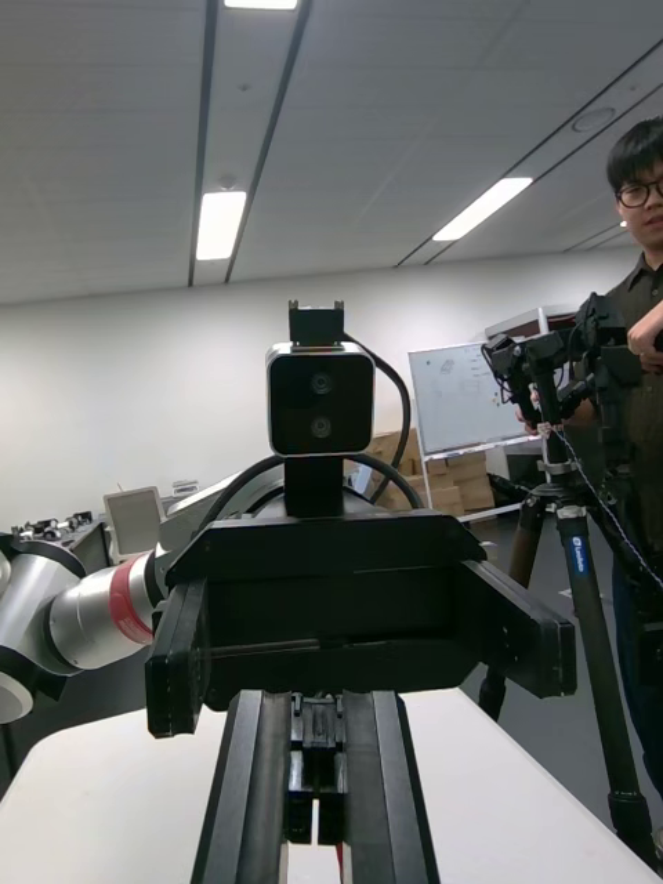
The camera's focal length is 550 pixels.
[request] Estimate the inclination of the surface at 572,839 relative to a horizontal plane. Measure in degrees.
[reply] 0 degrees
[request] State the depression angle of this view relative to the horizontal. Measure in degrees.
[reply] 1 degree
